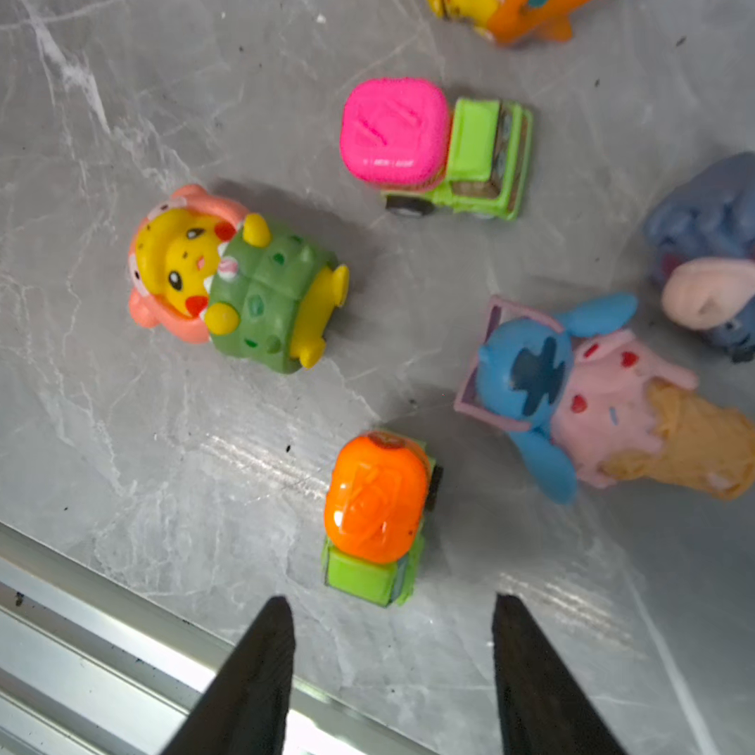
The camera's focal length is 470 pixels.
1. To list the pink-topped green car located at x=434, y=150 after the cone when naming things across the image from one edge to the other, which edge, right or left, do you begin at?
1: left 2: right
2
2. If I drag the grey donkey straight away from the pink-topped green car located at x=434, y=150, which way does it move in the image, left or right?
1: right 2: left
1
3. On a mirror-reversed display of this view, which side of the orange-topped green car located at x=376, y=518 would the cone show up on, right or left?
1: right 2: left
2
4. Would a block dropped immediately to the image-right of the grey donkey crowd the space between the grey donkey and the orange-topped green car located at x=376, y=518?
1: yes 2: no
2
